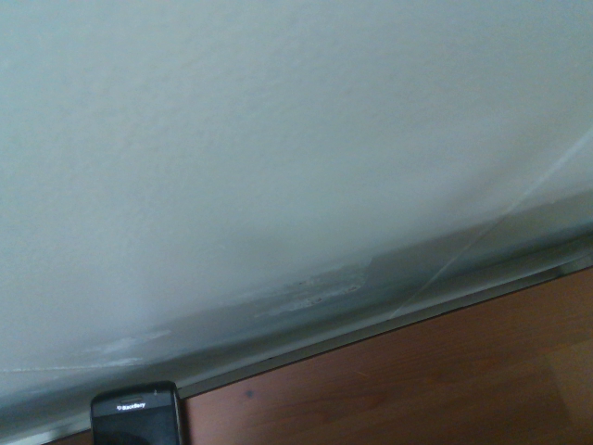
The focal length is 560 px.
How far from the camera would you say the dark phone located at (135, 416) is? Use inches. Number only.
14.4

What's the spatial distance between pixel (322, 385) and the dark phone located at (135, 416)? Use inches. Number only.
4.8

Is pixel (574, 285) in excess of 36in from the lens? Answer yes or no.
No

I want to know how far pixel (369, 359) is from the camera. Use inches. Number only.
14.9

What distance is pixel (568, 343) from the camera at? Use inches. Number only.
14.7

